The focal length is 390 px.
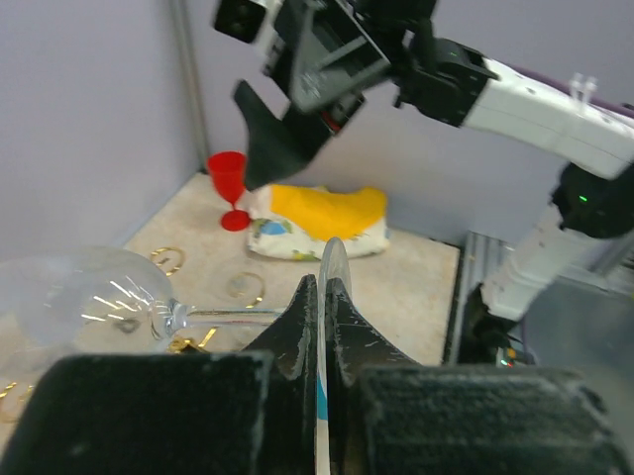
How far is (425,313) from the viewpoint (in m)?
0.776

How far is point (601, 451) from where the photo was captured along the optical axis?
0.097ft

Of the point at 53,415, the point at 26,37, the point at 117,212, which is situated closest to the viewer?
the point at 53,415

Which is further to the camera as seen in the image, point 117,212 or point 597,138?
point 117,212

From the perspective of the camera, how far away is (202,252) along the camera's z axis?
0.853 metres

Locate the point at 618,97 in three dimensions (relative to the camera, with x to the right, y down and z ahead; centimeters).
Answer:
(50.5, -24.0, 65.2)

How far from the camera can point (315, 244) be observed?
2.795 ft

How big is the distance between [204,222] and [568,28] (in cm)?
79.5

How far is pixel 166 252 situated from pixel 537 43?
0.812m

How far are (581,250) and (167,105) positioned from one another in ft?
2.789

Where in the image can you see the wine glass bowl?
[79,297]

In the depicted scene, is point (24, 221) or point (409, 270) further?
point (409, 270)

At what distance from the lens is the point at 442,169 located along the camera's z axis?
0.854 m

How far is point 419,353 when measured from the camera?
0.714 m

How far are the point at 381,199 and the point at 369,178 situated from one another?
5.8cm

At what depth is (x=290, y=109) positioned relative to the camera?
1.099 ft

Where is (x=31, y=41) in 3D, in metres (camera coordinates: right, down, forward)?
(-0.430, -0.292, 0.567)

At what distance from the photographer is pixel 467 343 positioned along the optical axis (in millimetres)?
691

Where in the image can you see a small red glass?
[229, 188]
